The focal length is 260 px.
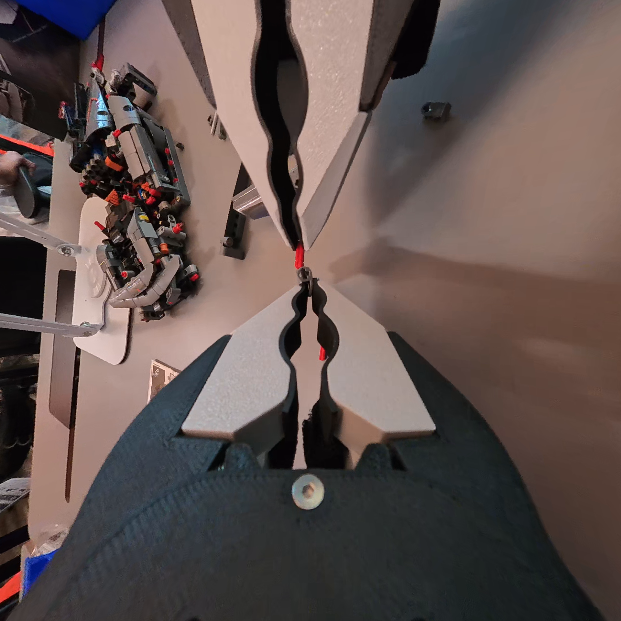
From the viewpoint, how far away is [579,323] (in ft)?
0.41

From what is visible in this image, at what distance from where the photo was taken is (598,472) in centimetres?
12.1

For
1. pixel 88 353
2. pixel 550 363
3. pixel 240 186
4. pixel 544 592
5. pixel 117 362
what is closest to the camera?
pixel 544 592

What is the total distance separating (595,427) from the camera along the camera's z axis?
12.2 centimetres

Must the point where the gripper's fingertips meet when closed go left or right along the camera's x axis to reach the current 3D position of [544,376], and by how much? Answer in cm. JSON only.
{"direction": "right", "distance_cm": 11.8}

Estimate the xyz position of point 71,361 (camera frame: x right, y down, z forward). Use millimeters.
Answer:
(-388, 83, 422)

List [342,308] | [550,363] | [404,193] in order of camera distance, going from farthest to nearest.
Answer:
[404,193]
[550,363]
[342,308]

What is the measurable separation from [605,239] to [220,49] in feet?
0.59

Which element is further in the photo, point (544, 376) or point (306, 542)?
point (544, 376)

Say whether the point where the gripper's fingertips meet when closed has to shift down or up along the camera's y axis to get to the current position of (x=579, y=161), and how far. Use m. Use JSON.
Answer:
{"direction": "up", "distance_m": 0.057}

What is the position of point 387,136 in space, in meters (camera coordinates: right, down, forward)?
(0.051, -0.116, 0.173)

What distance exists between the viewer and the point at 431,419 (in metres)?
0.07

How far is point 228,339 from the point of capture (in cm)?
9.2

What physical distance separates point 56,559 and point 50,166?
54.48 inches

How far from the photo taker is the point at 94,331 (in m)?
0.35

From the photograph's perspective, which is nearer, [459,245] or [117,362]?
[459,245]

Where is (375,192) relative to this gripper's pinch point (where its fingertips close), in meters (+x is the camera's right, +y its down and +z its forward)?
(0.044, -0.065, 0.025)

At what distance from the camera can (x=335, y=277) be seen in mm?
191

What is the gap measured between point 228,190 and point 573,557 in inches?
13.12

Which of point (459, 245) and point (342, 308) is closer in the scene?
point (342, 308)

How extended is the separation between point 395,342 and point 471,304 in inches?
3.35

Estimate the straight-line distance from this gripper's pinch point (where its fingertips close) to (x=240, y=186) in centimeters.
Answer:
13.5

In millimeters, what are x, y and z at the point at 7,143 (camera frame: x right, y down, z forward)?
(-1494, -826, 1286)

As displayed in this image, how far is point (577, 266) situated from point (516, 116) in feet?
0.28

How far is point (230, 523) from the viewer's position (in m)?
0.04

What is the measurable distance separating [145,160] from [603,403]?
369mm

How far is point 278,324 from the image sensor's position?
0.10 meters
